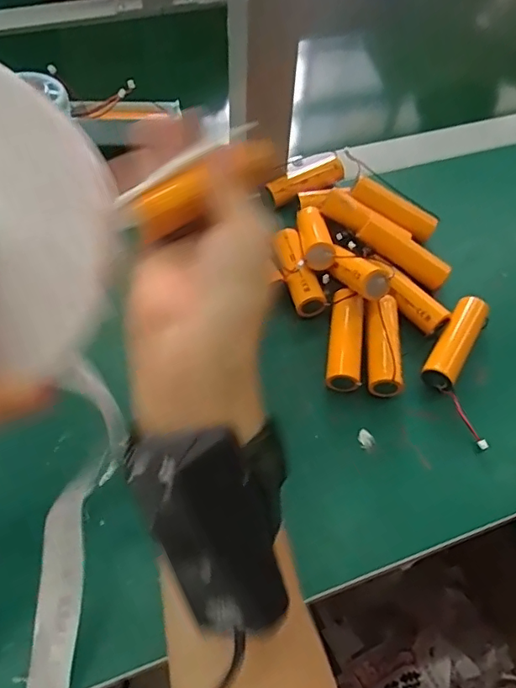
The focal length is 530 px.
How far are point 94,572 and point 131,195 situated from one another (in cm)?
20.2

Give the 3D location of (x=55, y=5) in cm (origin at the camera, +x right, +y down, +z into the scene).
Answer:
(-23.8, -39.6, 62.6)

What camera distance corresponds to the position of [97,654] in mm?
273

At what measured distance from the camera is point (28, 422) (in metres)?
0.334

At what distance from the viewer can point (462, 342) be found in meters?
0.364

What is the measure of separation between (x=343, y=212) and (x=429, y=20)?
60.5 centimetres

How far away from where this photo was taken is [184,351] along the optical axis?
19.9 centimetres

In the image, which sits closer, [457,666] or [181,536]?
[181,536]

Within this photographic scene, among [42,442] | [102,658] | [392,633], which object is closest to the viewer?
[102,658]

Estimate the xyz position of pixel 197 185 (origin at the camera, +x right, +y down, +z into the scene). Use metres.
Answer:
(-0.028, -0.073, 0.247)

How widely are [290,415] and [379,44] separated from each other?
0.713 m

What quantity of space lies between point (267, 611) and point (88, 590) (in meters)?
0.154

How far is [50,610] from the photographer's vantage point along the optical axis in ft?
0.796

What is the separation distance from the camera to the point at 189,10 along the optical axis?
62.9 centimetres

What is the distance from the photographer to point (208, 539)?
16.1cm

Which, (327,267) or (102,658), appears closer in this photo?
(102,658)

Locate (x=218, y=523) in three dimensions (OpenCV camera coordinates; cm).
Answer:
(-1.2, 5.4, 16.2)

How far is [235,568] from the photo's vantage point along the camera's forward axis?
17.1 centimetres

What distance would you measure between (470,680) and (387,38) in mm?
903

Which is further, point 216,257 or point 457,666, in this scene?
point 457,666

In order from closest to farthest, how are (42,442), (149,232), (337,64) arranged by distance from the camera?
(149,232) < (42,442) < (337,64)

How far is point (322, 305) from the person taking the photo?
37.6 centimetres

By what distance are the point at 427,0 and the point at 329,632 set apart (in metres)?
0.908
